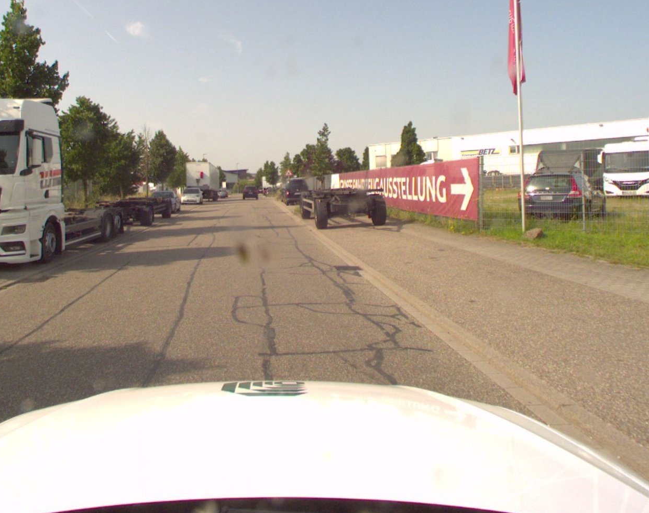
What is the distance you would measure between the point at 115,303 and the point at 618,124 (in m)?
72.8

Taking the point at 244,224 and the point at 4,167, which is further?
the point at 244,224

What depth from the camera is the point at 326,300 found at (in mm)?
7143

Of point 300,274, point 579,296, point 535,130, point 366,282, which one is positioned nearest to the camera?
point 579,296

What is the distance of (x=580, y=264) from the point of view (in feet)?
29.8

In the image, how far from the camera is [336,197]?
57.4ft

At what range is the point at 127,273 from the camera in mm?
9534

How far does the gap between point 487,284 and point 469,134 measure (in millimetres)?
74052

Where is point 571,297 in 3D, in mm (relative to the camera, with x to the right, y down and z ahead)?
(2914, 448, 6759)

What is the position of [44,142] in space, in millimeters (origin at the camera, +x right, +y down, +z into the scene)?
(-6322, -2484, 10458)

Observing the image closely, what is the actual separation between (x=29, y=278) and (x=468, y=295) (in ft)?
26.2

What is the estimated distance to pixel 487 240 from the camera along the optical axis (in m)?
12.6

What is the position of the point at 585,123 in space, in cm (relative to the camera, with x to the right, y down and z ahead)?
(3269, -1709, 6842)

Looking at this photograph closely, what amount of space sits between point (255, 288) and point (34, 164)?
5819mm

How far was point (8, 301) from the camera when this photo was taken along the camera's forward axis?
24.4ft

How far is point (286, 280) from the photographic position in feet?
28.4

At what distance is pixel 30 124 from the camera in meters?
9.82

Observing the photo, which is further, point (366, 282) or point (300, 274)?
point (300, 274)

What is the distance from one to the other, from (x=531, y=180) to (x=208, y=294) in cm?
937

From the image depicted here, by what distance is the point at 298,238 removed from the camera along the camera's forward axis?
15.5 meters

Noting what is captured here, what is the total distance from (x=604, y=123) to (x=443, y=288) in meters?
70.1

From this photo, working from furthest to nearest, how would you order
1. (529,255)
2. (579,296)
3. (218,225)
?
1. (218,225)
2. (529,255)
3. (579,296)

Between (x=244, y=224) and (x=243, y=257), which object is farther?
(x=244, y=224)
